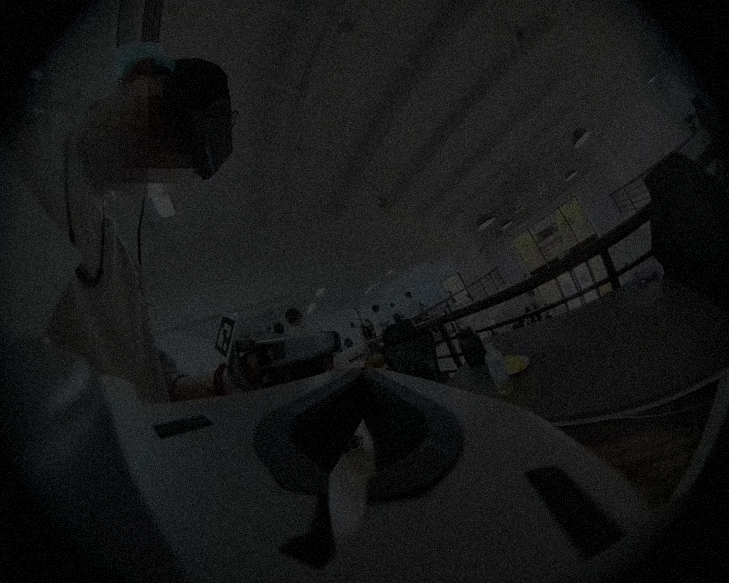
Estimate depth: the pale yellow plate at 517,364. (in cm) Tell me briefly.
Depth: 35.0 cm.
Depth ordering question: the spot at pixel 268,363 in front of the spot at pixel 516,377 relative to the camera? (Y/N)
Y
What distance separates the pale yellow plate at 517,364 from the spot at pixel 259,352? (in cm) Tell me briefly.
Somewhere around 57.8 cm.
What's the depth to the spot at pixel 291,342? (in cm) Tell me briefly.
It's about 17.9 cm away.
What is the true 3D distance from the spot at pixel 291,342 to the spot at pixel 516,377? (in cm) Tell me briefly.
Roughly 50.7 cm in a straight line.
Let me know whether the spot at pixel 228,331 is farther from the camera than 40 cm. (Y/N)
N
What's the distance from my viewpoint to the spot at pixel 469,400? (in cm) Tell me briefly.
The spot at pixel 469,400 sits about 6.2 cm away.
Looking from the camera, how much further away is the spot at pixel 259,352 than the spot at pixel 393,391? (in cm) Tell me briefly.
The spot at pixel 259,352 is 10.1 cm farther back.
